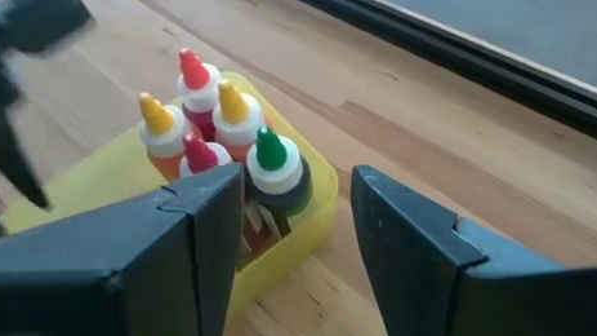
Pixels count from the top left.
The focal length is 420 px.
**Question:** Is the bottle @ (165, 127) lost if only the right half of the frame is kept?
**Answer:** yes

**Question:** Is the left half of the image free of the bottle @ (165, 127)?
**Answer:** no

